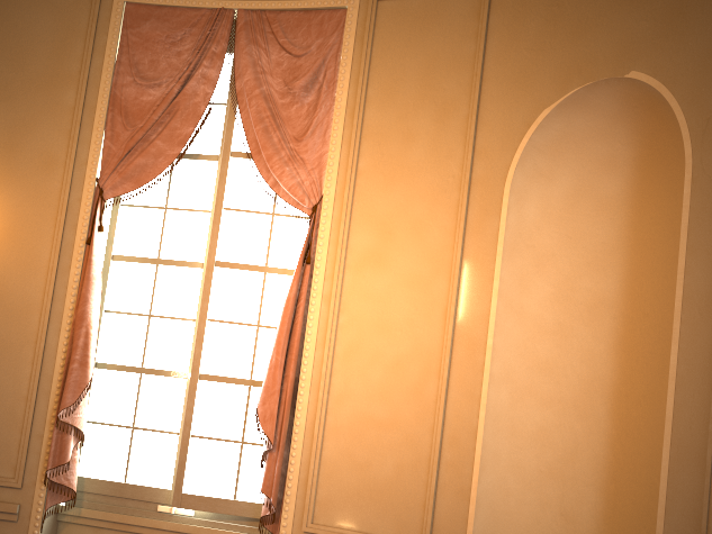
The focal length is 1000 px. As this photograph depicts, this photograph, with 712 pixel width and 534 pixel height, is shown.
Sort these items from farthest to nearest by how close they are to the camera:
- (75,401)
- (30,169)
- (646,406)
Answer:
1. (30,169)
2. (75,401)
3. (646,406)

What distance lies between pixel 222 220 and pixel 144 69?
97 centimetres

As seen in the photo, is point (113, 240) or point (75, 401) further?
point (113, 240)

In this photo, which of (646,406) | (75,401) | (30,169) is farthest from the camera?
(30,169)

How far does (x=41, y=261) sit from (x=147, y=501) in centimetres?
144

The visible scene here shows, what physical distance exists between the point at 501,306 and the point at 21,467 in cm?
267

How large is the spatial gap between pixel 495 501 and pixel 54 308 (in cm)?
258

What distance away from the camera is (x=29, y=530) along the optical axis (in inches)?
204

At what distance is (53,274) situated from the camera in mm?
5387

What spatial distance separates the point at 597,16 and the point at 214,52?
6.99ft

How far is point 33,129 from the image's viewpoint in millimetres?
5526

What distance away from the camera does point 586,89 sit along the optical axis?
14.8ft

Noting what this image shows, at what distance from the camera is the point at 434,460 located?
4.58 m

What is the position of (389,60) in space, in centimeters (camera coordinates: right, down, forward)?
(17, -107, 522)

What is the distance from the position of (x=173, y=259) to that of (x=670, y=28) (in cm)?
288

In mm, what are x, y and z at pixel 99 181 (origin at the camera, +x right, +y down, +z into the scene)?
(-1419, -472, 5499)

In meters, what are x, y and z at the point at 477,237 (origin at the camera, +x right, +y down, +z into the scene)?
(0.57, -0.14, 4.72)

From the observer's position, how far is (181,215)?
18.5 ft

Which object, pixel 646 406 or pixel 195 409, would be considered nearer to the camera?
pixel 646 406

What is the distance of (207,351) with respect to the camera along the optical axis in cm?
536

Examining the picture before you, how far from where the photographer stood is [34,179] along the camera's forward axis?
548 centimetres

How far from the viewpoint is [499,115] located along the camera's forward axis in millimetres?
4789
